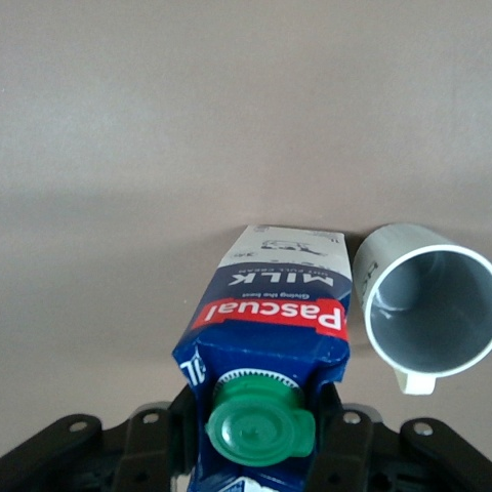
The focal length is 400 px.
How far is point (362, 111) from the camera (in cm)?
29.7
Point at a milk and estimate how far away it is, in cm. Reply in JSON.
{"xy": [270, 318], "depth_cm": 14.6}
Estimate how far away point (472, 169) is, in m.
0.30
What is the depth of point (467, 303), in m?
0.27
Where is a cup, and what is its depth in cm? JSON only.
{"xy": [435, 308], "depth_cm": 30.7}
